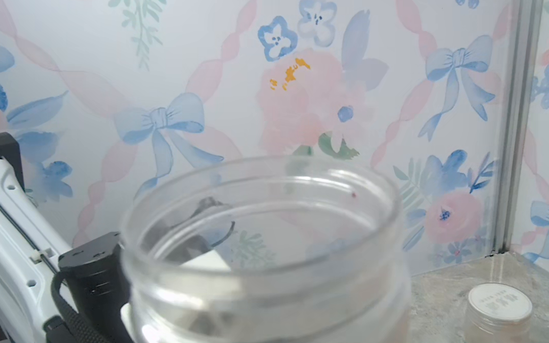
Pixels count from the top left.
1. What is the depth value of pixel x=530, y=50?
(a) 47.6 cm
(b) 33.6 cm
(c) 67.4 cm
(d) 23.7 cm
(c)
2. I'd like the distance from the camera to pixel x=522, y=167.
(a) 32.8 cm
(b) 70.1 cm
(b)
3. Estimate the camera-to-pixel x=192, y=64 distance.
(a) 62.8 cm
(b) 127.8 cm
(a)
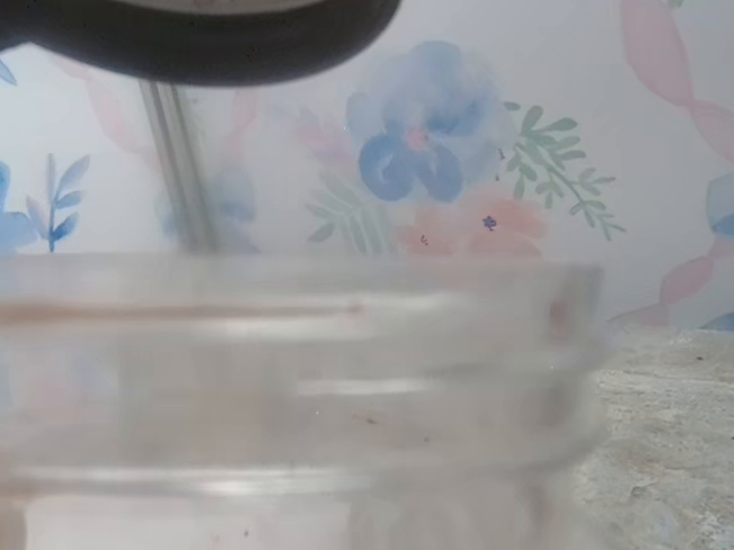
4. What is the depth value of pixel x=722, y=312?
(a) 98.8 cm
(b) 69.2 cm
(b)
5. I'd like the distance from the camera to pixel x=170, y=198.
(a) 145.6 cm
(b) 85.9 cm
(b)
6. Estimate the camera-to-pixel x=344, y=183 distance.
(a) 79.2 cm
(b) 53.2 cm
(a)
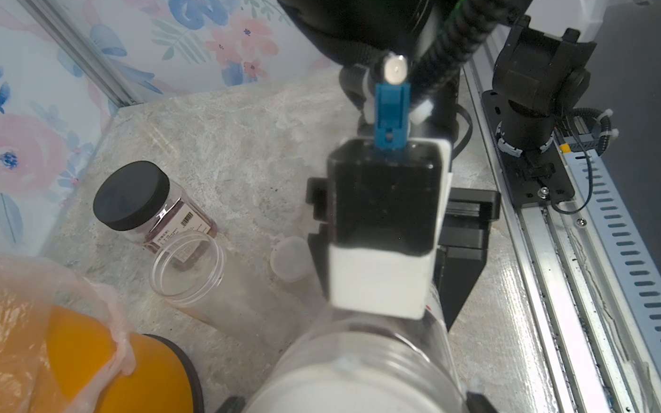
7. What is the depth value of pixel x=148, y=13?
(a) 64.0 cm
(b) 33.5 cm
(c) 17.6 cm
(a)
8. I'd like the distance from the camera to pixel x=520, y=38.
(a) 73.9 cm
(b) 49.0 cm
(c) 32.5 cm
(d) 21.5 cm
(c)
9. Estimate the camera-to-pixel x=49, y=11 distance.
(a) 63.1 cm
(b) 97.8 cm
(a)
